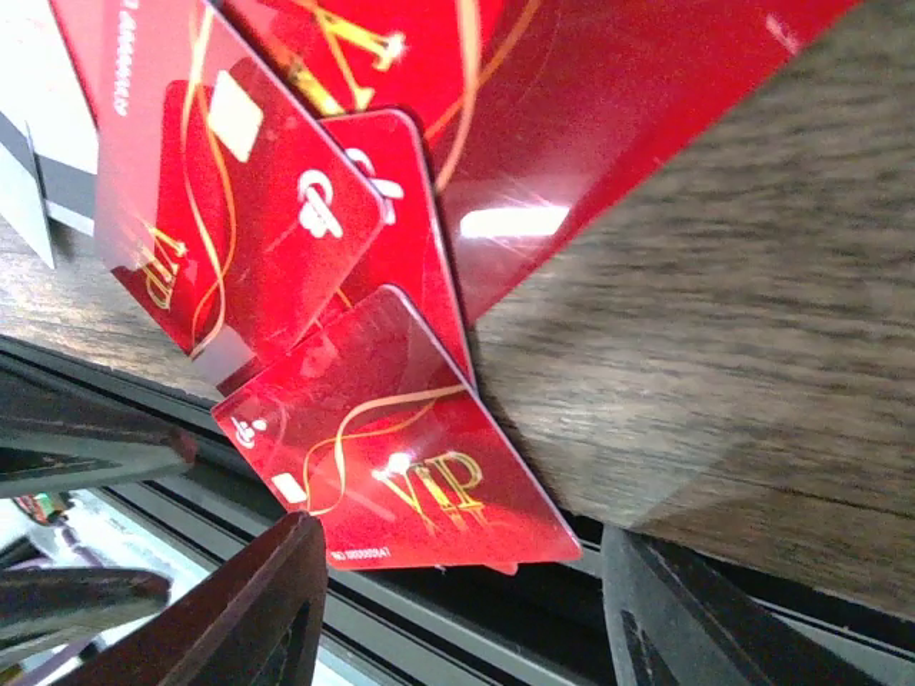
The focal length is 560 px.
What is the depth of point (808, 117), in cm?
4.6
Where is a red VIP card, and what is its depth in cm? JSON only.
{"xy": [363, 429], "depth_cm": 10.7}
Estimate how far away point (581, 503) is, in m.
0.086
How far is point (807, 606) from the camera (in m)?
0.082
